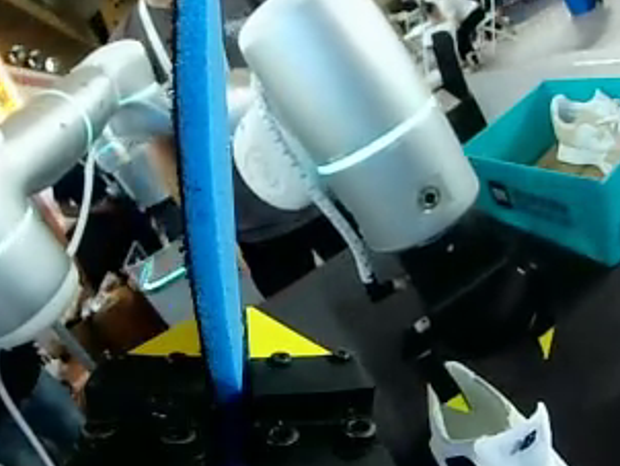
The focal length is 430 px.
**Question:** Depth of point (506,33) from the viewer, in m?
**Answer:** About 4.495 m

**Question:** Checking: how far is point (555,56) from my camera right now, in m?
**Answer:** About 3.167 m

**Question:** Is point (428,421) nearer to the point the photo was taken from than point (462,239)? Answer yes or no.
**Answer:** No

**Question:** How far does point (335,13) lie from the point of view of this shot, in m?
**Answer:** About 0.231 m

**Question:** How far is point (442,152) from me, looking through this camera, in m?
**Answer:** About 0.268 m

**Question:** Calculate the distance from point (462,239) to point (430,198). (Unit: m)
**Answer:** About 0.054 m

**Question:** I want to know how far point (430,198) is from the camera. (Unit: m)
**Answer:** About 0.272 m

**Question:** Estimate how far point (428,421) lies from point (335,13) in the physical scene. (Unit: m)
**Answer:** About 0.486 m

